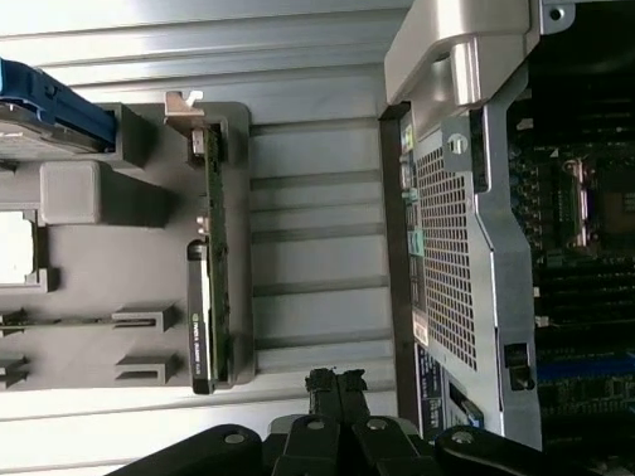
<question>Depth comparison between the point at column 476, row 68 and the point at column 354, row 85: which is farther?</question>
<answer>the point at column 354, row 85</answer>
<question>Depth comparison between the point at column 173, row 219 and the point at column 397, row 441: which is farther?</question>
<answer>the point at column 173, row 219</answer>
<question>Compute the depth of the point at column 68, row 255 in camera coordinates.</question>
<answer>35.7 cm</answer>
<question>Could you check if the point at column 538, row 200 is closer to the camera than 60 cm? Return a boolean.</question>
<answer>true</answer>
<question>Work out how far the point at column 207, row 28 is from the camera's viewpoint.</question>
<answer>36.3 cm</answer>
<question>Using depth, how far is the point at column 476, row 68 from the point at column 173, row 219?</question>
<answer>23.7 cm</answer>
<question>How far off is the point at column 207, row 28 from the point at column 397, row 441?</question>
<answer>34.2 cm</answer>
